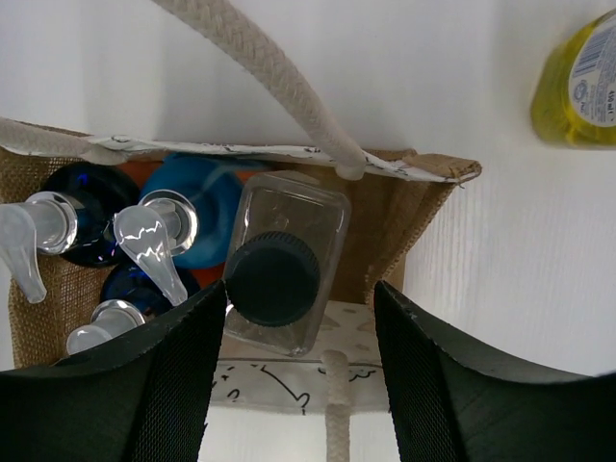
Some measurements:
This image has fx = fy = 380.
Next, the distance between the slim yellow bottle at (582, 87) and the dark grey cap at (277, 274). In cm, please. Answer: Approximately 22.6 cm.
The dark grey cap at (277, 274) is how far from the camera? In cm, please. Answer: Approximately 13.6 cm.
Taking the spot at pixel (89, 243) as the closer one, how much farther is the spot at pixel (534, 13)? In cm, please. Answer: Approximately 9.3 cm.
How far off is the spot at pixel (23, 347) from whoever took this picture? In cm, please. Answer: Approximately 18.2 cm.
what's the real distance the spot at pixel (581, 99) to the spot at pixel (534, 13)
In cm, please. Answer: Approximately 9.0 cm.
